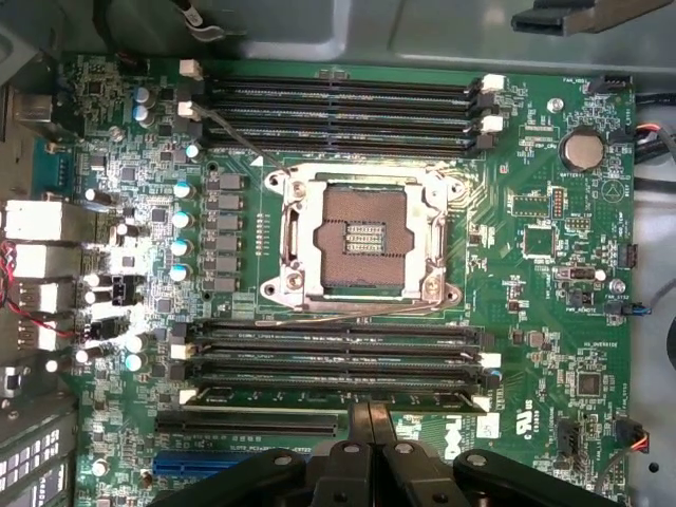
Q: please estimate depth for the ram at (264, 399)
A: About 19.7 cm.
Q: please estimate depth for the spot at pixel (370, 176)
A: About 21.5 cm.
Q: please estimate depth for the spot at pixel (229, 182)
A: About 20.9 cm.
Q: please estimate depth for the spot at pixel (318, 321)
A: About 21.3 cm.
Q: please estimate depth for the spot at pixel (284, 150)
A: About 21.5 cm.
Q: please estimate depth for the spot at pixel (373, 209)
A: About 21.4 cm.
